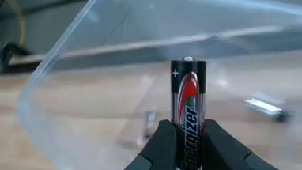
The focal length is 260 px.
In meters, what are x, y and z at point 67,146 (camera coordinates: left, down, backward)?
(0.130, 0.097, -0.408)

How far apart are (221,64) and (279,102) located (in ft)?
0.30

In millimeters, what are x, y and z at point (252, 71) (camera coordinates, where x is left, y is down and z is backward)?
(-131, -17, -324)

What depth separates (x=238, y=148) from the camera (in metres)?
0.08

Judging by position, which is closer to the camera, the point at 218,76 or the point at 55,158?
the point at 218,76

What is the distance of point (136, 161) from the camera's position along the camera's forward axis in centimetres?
7.1

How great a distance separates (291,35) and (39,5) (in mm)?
2585

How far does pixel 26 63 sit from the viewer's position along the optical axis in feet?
1.83

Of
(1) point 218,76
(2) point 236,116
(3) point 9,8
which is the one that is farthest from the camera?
(3) point 9,8

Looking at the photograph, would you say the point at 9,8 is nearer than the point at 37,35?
No

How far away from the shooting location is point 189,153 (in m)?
0.09

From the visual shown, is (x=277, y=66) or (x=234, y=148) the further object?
(x=277, y=66)

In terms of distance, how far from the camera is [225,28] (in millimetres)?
371

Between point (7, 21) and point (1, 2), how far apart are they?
48.0cm

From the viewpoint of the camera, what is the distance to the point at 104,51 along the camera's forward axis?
1.510 feet

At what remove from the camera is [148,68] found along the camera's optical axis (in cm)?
40.8

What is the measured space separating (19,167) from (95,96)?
6.80 inches

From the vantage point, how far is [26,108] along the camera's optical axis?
1.624 ft

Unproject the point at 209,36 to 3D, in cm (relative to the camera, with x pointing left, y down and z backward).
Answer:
(-8.6, -7.1, -37.6)

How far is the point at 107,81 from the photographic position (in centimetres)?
43.7

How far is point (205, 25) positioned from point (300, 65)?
0.481ft

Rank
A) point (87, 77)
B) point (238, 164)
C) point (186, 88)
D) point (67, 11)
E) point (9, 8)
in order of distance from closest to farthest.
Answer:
point (238, 164), point (186, 88), point (87, 77), point (67, 11), point (9, 8)

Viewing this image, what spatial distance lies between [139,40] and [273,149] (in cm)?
27.0
